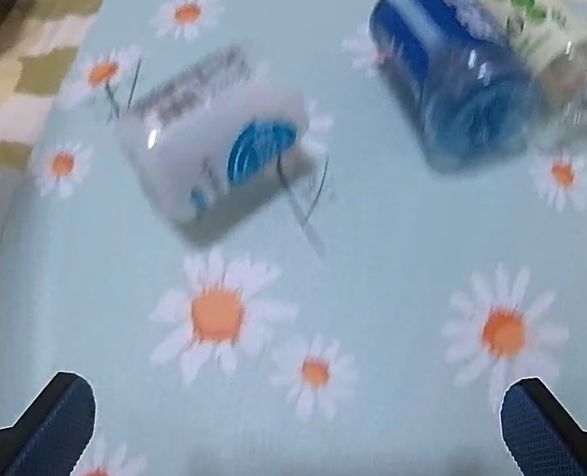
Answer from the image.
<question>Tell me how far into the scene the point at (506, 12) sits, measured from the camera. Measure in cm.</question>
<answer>~23.2 cm</answer>
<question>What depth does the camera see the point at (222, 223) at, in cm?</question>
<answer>~23.8 cm</answer>
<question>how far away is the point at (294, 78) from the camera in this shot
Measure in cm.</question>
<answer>~27.8 cm</answer>
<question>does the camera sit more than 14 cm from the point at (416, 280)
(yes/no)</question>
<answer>yes</answer>
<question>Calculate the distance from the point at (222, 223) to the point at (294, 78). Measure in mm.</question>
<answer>~102 mm</answer>
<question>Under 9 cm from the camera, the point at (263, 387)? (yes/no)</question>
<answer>no</answer>
